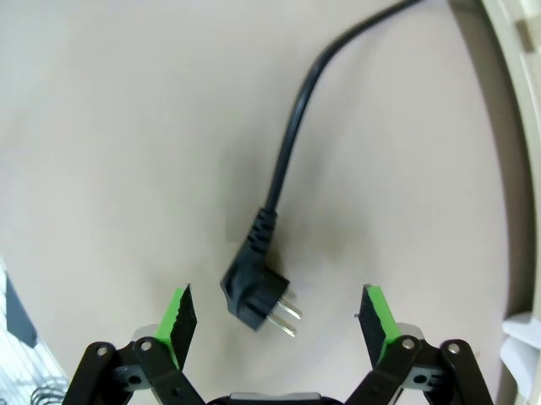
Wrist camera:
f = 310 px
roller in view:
No
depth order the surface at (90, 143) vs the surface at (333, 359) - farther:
The surface at (333, 359)
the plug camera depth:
16.4 centimeters
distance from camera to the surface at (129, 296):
19.0 centimeters
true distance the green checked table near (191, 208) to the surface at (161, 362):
No green checked table in this image
